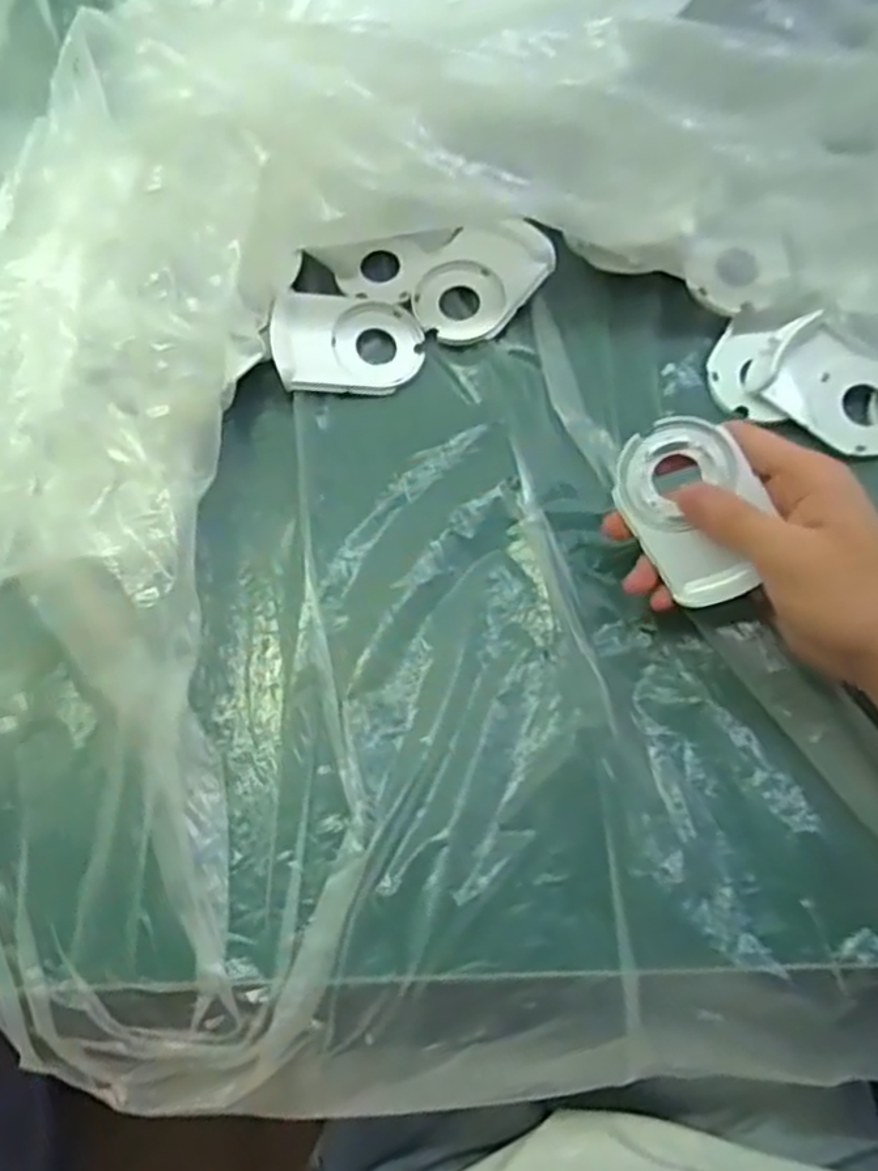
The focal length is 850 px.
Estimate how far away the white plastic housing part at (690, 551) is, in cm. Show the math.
Opposite edges: (649, 430), (750, 593)
Real size ≈ 8.6 cm
Size in the image = √((750 - 649)² + (593 - 430)²) = 192 px
Depth = focal length · real size / size in the image = 850 · 8.6 / 192 = 38.1 cm
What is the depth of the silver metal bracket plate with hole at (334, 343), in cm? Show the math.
Opposite edges: (269, 343), (424, 353)
Real size ≈ 8.6 cm
Size in the image = √((424 - 269)² + (353 - 343)²) = 155 px
Depth = focal length · real size / size in the image = 850 · 8.6 / 155 = 47.2 cm
